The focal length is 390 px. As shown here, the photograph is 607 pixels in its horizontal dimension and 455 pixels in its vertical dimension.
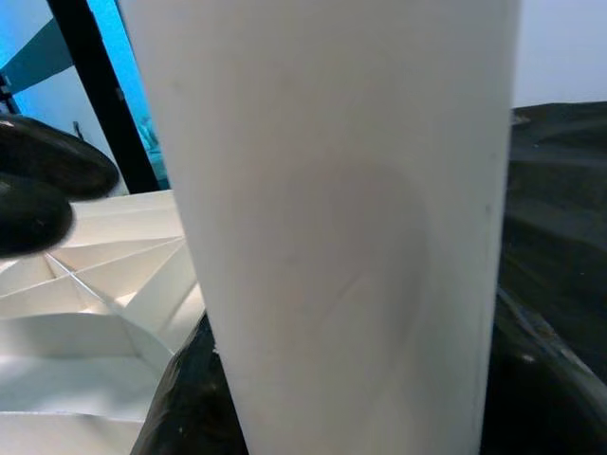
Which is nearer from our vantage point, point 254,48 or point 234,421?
point 254,48

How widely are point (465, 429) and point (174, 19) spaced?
6.8 cm

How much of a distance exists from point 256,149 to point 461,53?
0.03 m

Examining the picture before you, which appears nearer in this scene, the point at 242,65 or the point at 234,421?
the point at 242,65

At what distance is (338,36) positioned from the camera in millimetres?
38

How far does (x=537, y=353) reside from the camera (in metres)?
0.06

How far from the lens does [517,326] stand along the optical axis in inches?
2.44

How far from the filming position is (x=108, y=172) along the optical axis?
12.7cm

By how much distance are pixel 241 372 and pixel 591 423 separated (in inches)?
1.94

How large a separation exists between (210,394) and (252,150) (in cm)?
3.9

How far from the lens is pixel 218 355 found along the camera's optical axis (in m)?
0.06

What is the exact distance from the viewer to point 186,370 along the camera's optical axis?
2.39 inches

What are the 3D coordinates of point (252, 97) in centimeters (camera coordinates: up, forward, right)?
(1.3, 4.1, -0.5)

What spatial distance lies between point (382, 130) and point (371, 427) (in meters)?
0.04

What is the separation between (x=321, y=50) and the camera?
0.04 m

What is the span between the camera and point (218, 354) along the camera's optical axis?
6.1 centimetres

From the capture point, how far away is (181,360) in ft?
0.21

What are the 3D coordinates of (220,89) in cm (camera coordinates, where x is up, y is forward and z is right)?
(1.4, 4.1, -0.9)

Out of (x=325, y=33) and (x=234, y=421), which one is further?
(x=234, y=421)

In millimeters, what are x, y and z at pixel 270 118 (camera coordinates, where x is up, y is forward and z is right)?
(11, 42, -4)
